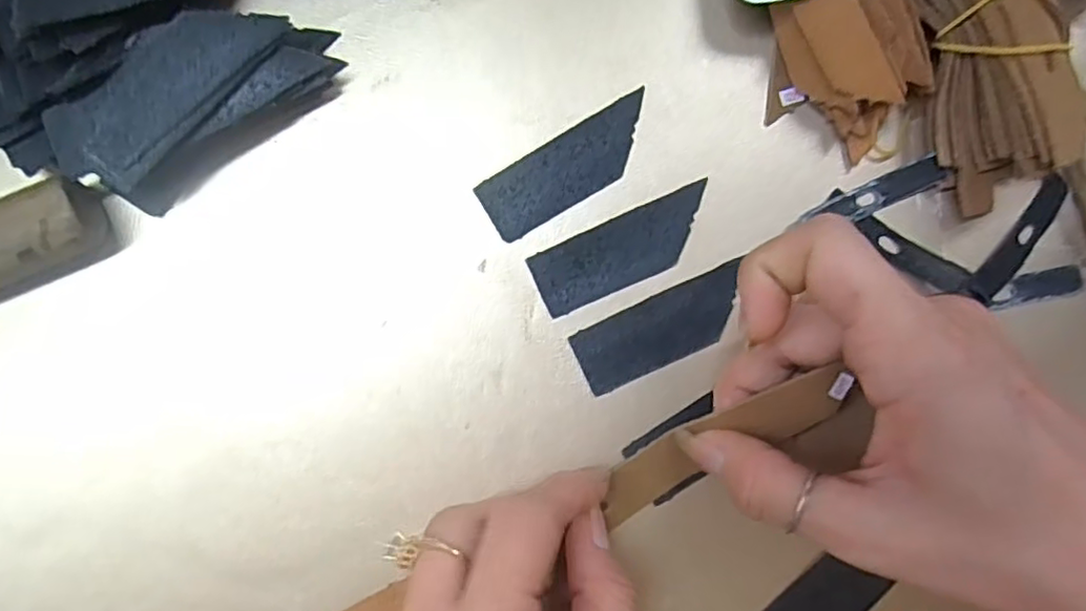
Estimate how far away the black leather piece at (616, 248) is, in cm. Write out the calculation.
Opposite edges: (527, 268), (704, 188)
Physical size ≈ 6.5 cm
Size in the image = √((704 - 527)² + (268 - 188)²) = 194 px
Focal length ≈ 680 px
Distance = focal length · physical size / size in the image = 680 · 6.5 / 194 = 22.8 cm
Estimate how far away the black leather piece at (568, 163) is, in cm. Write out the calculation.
Opposite edges: (475, 195), (644, 94)
Physical size ≈ 6.6 cm
Size in the image = √((644 - 475)² + (195 - 94)²) = 197 px
Distance = focal length · physical size / size in the image = 680 · 6.6 / 197 = 22.8 cm
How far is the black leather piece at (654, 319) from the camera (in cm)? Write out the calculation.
Opposite edges: (580, 367), (734, 295)
Physical size ≈ 5.7 cm
Size in the image = √((734 - 580)² + (367 - 295)²) = 170 px
Distance = focal length · physical size / size in the image = 680 · 5.7 / 170 = 22.8 cm
